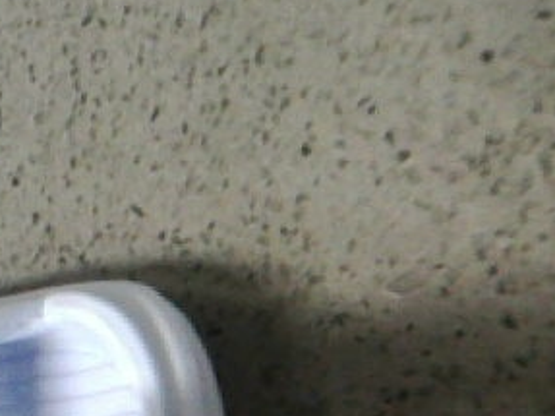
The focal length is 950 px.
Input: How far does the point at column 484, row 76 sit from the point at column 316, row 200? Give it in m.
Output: About 0.036 m.
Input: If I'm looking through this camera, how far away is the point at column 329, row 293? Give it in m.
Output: About 0.167 m.
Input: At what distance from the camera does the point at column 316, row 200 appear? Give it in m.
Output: About 0.172 m.
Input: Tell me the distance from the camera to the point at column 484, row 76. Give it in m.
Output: About 0.163 m.
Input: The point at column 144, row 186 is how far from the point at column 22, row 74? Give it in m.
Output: About 0.044 m.
